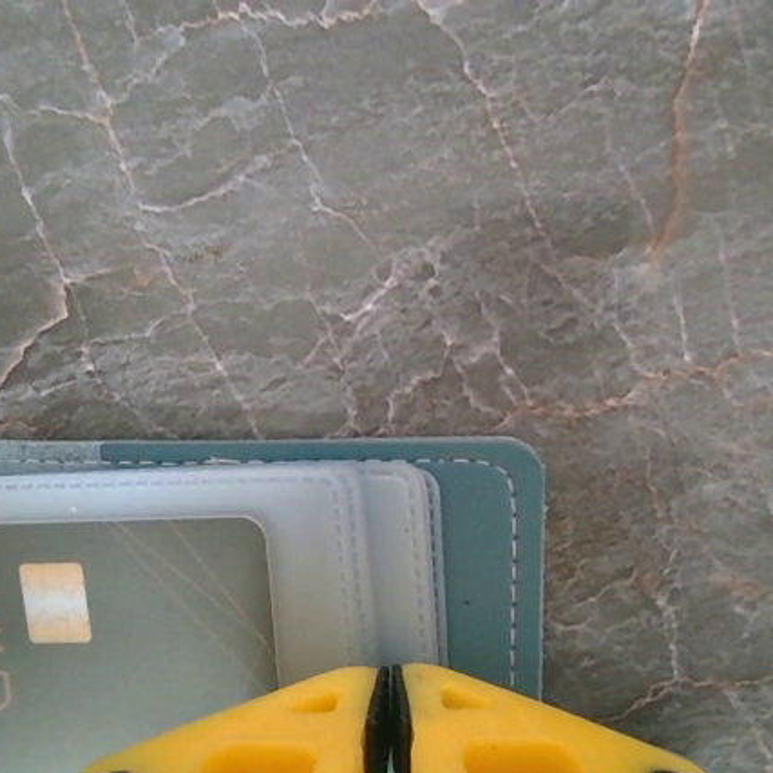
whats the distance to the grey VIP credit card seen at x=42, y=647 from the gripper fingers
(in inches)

1.8 inches

